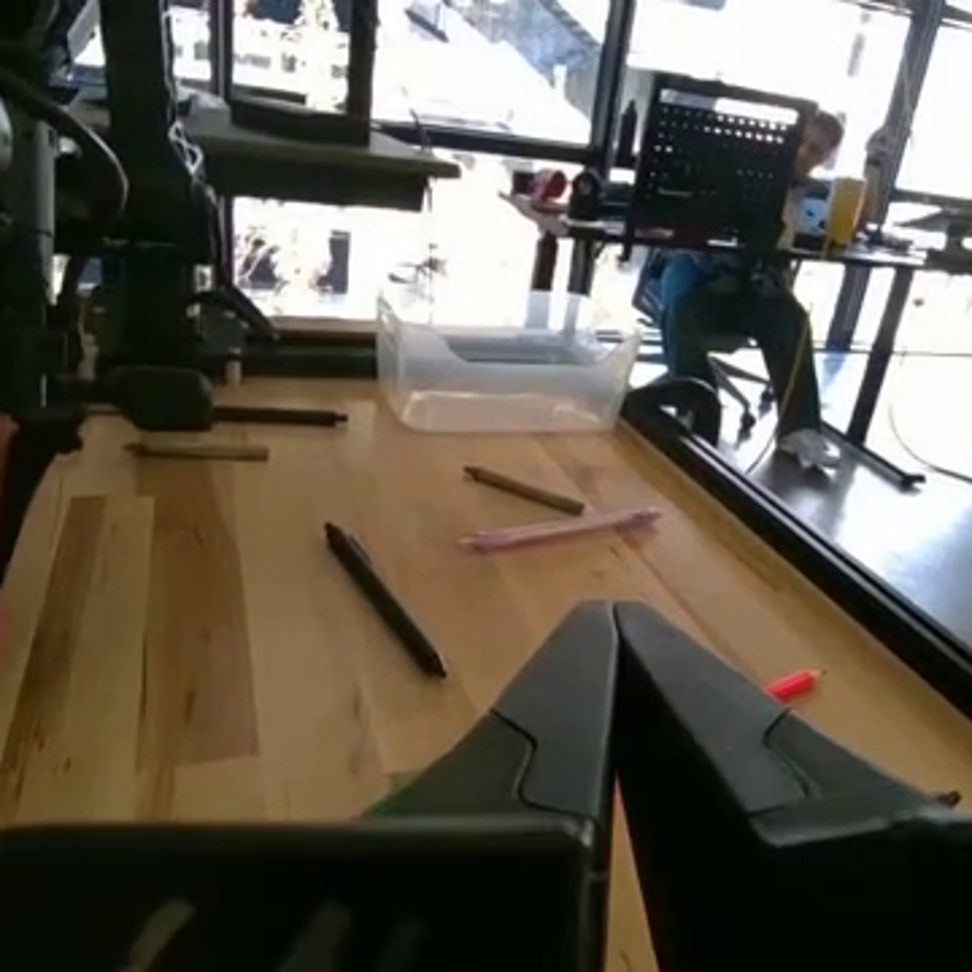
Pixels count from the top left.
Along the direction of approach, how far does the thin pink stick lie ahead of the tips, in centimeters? 38.3
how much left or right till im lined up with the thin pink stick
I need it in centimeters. left: 1.4
